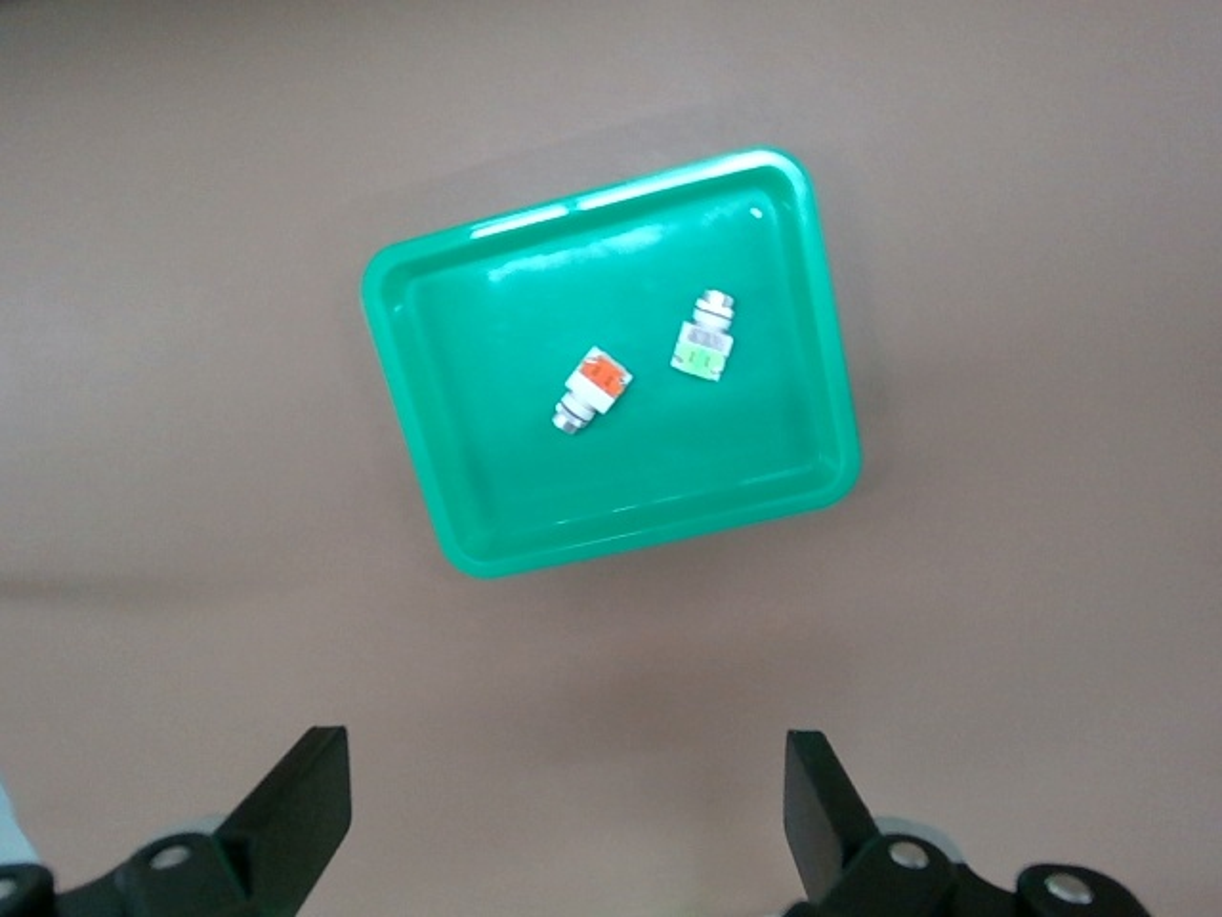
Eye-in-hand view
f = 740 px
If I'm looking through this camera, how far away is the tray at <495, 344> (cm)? Close to 57.3 centimeters.
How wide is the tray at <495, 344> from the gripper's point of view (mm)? 334 millimeters, roughly.
